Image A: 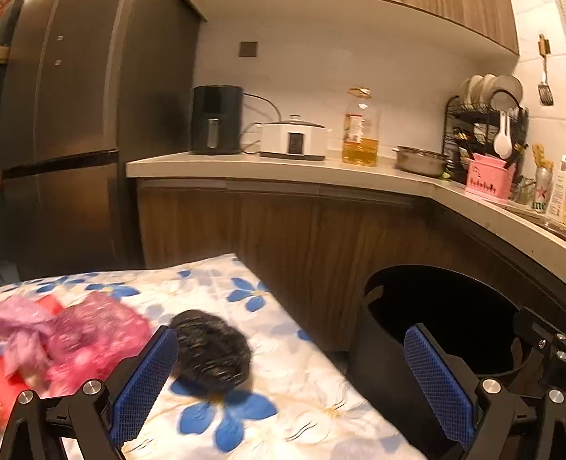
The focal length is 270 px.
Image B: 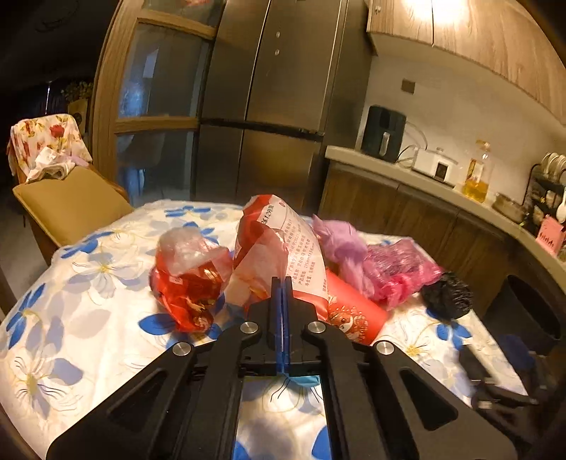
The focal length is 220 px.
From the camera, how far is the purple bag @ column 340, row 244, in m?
0.245 m
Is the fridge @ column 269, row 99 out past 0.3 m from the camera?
yes
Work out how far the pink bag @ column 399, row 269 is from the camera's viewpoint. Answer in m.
0.253 m
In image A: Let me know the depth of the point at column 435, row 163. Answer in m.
1.041 m
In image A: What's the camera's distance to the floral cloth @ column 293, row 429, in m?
0.187 m
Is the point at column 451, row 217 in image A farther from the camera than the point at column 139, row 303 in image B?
yes
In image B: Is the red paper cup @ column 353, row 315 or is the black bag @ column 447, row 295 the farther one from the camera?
the black bag
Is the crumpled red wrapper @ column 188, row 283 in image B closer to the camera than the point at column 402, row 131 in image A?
yes
